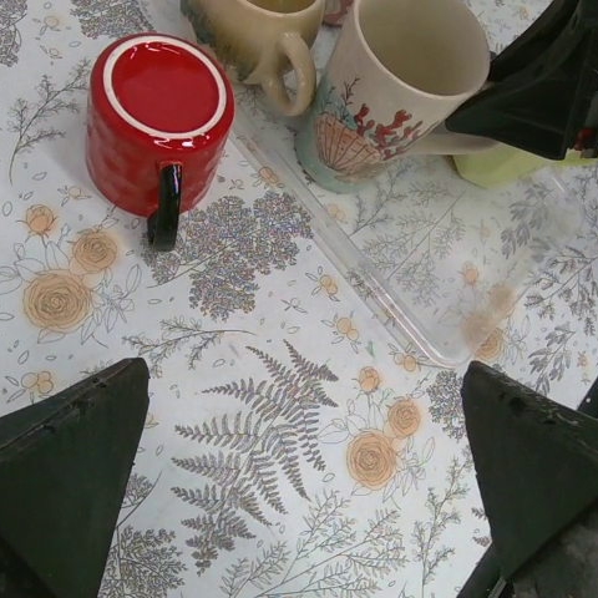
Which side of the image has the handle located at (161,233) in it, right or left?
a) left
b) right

a) left

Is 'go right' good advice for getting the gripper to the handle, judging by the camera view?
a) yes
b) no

b) no

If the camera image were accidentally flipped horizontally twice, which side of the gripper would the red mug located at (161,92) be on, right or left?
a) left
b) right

a) left

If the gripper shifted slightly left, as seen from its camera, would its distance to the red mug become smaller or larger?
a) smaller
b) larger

a) smaller

